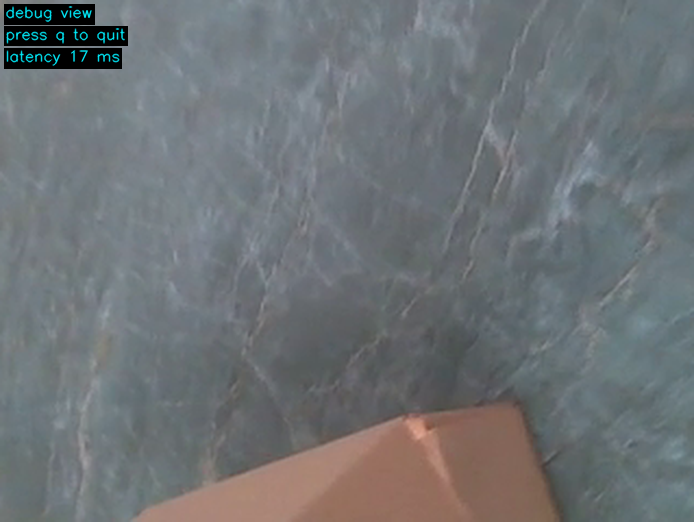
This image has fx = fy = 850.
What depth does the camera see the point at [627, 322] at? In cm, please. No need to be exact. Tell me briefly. The point at [627, 322] is at a depth of 22 cm.
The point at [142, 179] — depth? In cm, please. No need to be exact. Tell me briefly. The depth of the point at [142, 179] is 38 cm.
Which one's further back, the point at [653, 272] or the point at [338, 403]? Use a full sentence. Comparing the point at [338, 403] and the point at [653, 272], the more distant object is the point at [338, 403].
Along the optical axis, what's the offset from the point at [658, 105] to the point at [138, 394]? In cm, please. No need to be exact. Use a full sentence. The additional distance from the camera to the point at [138, 394], beyond the point at [658, 105], is 19 cm.
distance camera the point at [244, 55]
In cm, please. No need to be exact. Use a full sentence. Looking through the camera, the point at [244, 55] is about 32 cm away.
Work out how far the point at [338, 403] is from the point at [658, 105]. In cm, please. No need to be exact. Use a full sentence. Taking depth into account, the point at [338, 403] and the point at [658, 105] are 15 cm apart.
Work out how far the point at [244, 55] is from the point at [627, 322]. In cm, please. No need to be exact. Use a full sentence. The estimated distance from the point at [627, 322] to the point at [244, 55] is 18 cm.
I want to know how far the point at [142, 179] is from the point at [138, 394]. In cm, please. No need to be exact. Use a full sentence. The real-world distance between the point at [142, 179] and the point at [138, 394] is approximately 10 cm.
